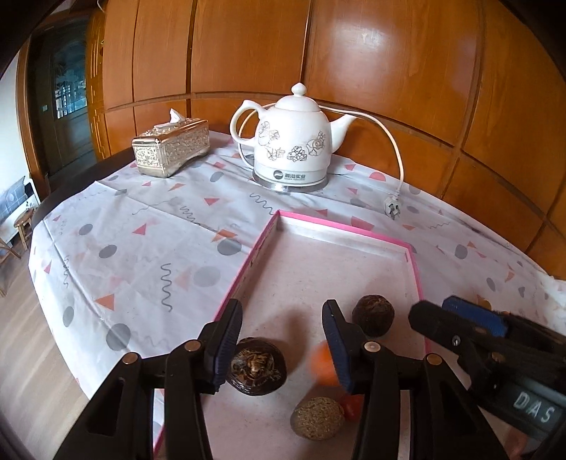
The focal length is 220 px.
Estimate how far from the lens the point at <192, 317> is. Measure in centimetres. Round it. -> I'd estimate 19cm.
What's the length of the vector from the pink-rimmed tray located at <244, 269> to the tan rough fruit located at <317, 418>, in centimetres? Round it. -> My estimate is 14cm.
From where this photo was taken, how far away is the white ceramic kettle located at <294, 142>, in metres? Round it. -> Estimated at 0.32m.
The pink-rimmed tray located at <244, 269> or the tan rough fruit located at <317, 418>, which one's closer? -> The nearer one is the tan rough fruit.
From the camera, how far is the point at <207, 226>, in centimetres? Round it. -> Roughly 29cm from the viewpoint.
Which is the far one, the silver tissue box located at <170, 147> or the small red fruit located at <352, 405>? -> The silver tissue box sits farther back.
